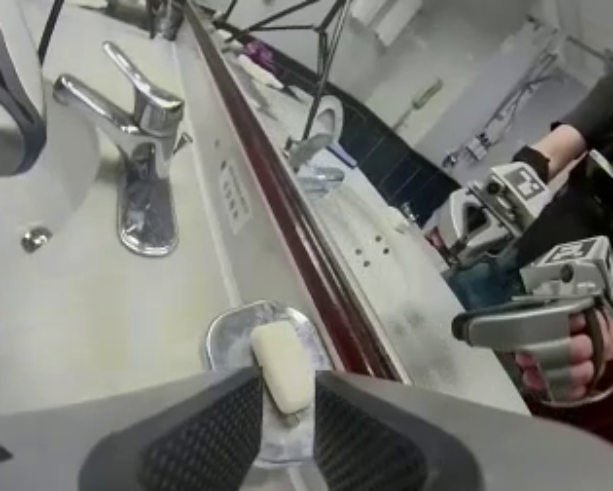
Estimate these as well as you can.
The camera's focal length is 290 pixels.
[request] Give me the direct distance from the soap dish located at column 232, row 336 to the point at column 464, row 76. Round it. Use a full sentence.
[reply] Measured in 3D, the distance from the soap dish located at column 232, row 336 to the point at column 464, row 76 is 1.96 m.
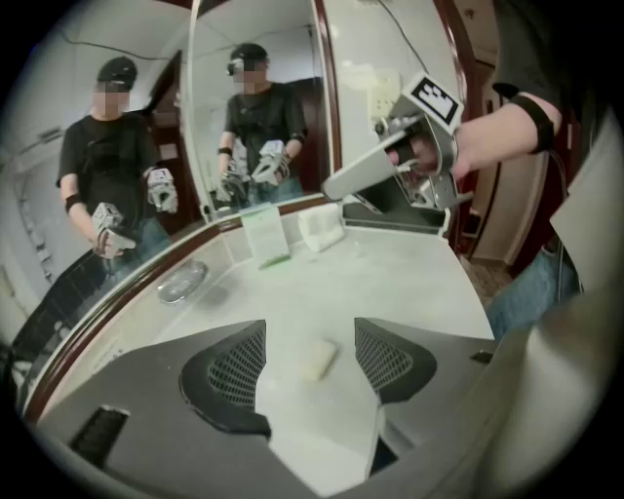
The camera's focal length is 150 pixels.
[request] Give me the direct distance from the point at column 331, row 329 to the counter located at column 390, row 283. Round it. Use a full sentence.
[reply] Measured in 3D, the distance from the point at column 331, row 329 to the counter located at column 390, row 283 is 0.17 m.
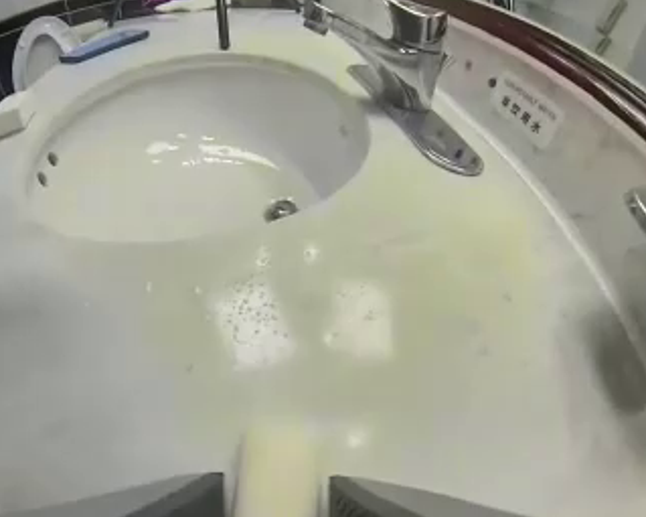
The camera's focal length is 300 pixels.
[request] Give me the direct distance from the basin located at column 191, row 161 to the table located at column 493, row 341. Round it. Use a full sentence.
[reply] Measured in 3D, the distance from the basin located at column 191, row 161 to the table located at column 493, row 341 is 0.43 m.
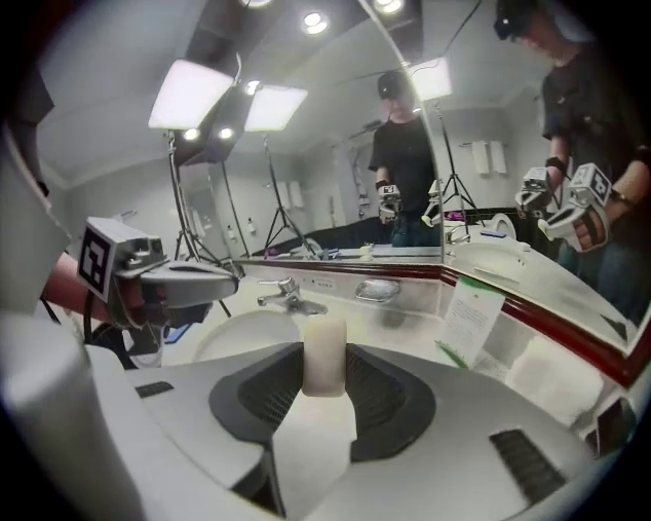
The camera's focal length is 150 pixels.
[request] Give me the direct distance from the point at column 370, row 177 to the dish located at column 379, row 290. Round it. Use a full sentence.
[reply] Measured in 3D, the distance from the point at column 370, row 177 to the dish located at column 379, row 290 is 2.44 m.
